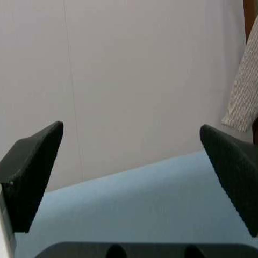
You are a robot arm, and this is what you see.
I need the depth offset of pixel 171,25 relative to pixel 67,109, please. Report lengths in millimeters. Format: JSON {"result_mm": 107}
Measure pixel 171,25 to pixel 24,10, straight line. Report lengths in millimeters. Format: JSON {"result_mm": 551}
depth of pixel 110,137
Report lengths in millimeters. Format: JSON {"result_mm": 669}
is the camera less than 800 mm away from pixel 24,10
Format: JSON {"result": true}
What distance is there between pixel 110,137 and pixel 109,114 (millimeters)? Format: JSON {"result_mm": 67}
Estimate the distance from the camera to pixel 112,119. Report lengths in millimeters. Format: JSON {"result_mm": 669}
